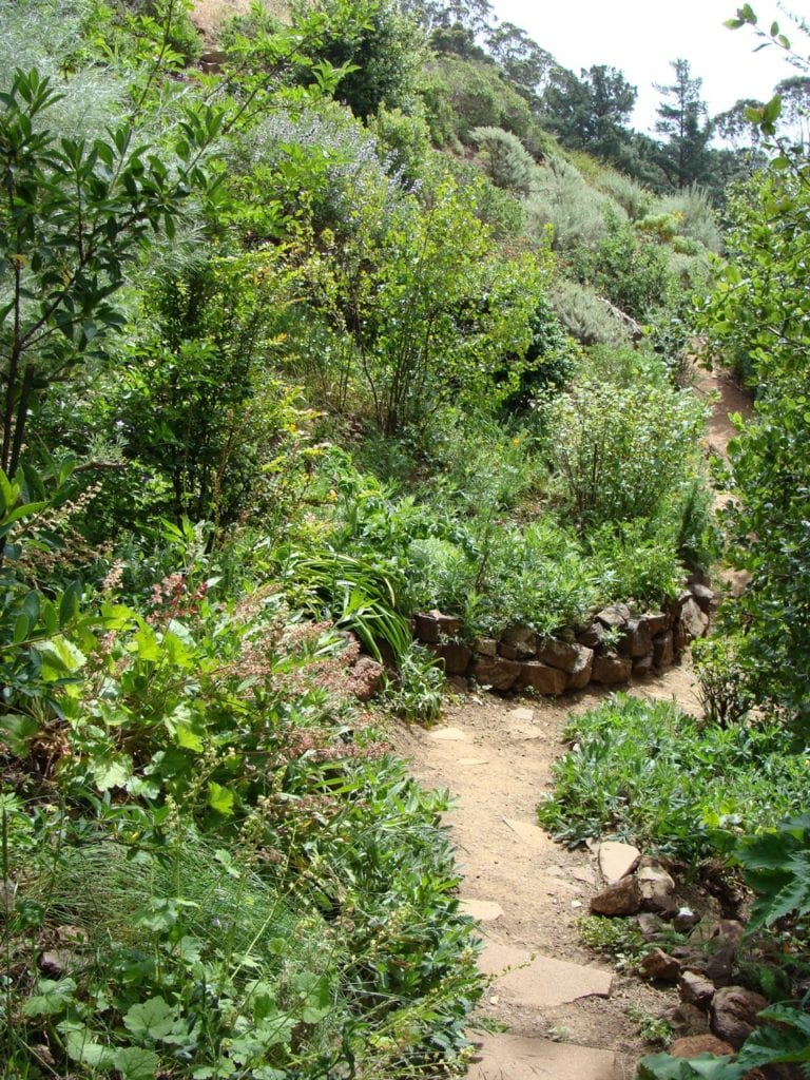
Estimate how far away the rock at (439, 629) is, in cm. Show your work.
Opposite edges: (413, 627), (460, 627)
Physical size: about 28.1 cm
Size in pixels = 460 - 413 = 47 px
Focal length: about 970 px
Depth = focal length * physical size / size in pixels = 970 * 28.1 / 47 = 579.9 cm
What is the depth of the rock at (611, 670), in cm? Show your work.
Opposite edges: (592, 670), (631, 670)
Physical size: about 26.9 cm
Size in pixels = 631 - 592 = 39 px
Depth = focal length * physical size / size in pixels = 970 * 26.9 / 39 = 669.1 cm
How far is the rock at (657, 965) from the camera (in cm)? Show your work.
Opposite edges: (639, 966), (681, 966)
Physical size: about 13.7 cm
Size in pixels = 681 - 639 = 42 px
Depth = focal length * physical size / size in pixels = 970 * 13.7 / 42 = 316.4 cm
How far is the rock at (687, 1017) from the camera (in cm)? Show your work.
Opposite edges: (670, 1019), (708, 1019)
Physical size: about 11.1 cm
Size in pixels = 708 - 670 = 38 px
Depth = focal length * physical size / size in pixels = 970 * 11.1 / 38 = 283.3 cm
